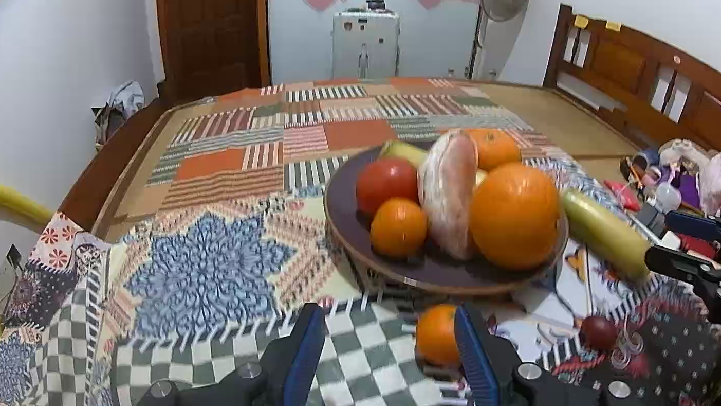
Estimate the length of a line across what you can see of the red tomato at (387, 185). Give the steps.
True size ≈ 4.2 cm
Edge pixels: (355, 188), (416, 183)
Size in the image = √((416 - 355)² + (188 - 183)²) = 61 px
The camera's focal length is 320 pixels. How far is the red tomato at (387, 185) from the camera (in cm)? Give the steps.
Depth = focal length × true size / size in the image = 320 × 4.2 / 61 = 22.0 cm
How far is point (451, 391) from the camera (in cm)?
15.0
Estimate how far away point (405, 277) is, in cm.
17.7
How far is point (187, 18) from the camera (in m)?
1.65
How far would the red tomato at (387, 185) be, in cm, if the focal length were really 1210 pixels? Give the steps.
Depth = focal length × true size / size in the image = 1210 × 4.2 / 61 = 83.3 cm
